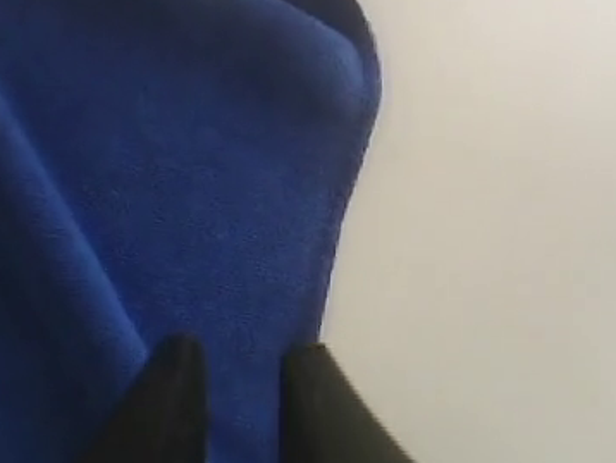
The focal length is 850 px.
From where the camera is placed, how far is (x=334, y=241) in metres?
0.25

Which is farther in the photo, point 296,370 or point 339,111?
point 339,111

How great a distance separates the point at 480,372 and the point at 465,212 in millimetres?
48

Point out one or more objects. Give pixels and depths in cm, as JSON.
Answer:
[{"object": "towel", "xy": [38, 197], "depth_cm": 22.4}]

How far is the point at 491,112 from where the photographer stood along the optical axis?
27.2cm

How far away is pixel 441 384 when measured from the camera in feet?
0.85

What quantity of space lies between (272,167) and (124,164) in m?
0.04

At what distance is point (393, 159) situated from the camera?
261mm

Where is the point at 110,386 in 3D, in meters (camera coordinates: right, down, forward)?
(-0.052, 0.041, 0.225)

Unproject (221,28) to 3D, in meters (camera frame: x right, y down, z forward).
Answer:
(-0.025, -0.059, 0.243)

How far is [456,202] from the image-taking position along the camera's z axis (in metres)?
0.27

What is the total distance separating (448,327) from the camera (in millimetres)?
262

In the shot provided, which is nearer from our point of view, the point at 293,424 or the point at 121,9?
the point at 293,424

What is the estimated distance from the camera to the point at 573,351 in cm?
27.3

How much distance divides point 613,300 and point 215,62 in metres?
0.14

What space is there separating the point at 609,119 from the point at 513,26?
0.04 meters

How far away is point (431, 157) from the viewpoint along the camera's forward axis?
26.5 cm

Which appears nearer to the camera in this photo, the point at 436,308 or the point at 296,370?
the point at 296,370
